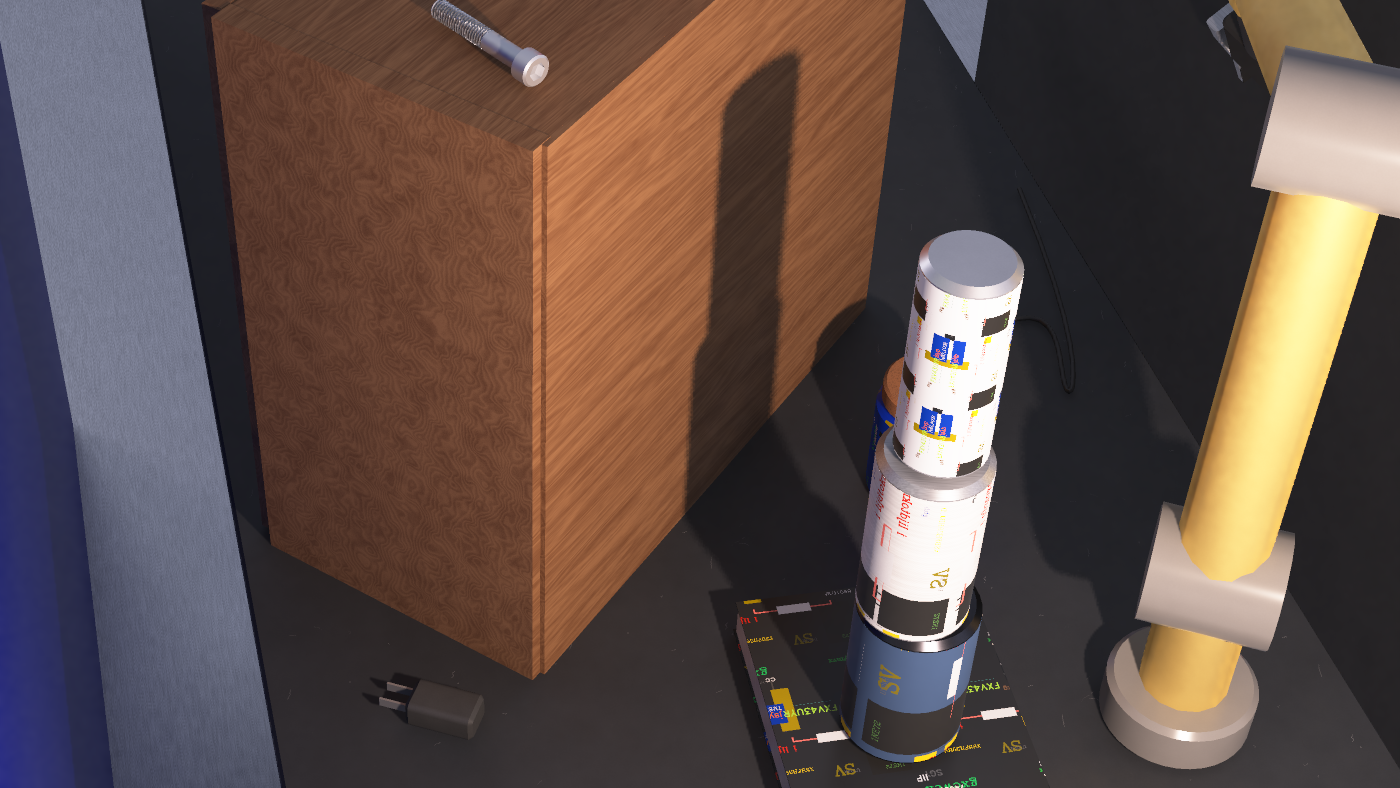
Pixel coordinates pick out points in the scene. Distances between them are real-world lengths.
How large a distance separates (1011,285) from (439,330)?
13.22 inches

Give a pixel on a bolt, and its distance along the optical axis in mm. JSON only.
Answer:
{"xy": [494, 44], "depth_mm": 1196}

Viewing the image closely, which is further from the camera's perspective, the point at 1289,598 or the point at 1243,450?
the point at 1289,598

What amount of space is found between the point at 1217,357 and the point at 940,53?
0.377 meters

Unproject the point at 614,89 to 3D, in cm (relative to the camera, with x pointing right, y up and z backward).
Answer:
(-4.5, 16.0, -119.6)

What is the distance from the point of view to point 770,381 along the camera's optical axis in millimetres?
1592

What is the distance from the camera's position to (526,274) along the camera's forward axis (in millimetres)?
1209

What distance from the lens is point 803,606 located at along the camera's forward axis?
145.4 centimetres

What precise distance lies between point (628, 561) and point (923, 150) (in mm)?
539

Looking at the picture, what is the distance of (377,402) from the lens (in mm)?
1348

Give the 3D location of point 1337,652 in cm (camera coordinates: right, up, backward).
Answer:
(53.8, -21.8, -191.6)

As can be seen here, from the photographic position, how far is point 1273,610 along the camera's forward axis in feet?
4.305

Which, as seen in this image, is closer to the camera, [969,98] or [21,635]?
[21,635]

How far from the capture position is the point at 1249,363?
1222mm

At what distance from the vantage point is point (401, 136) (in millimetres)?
1198

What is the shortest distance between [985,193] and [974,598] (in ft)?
1.919

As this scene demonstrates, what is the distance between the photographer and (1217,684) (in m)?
1.383

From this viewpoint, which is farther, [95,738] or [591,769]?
[95,738]
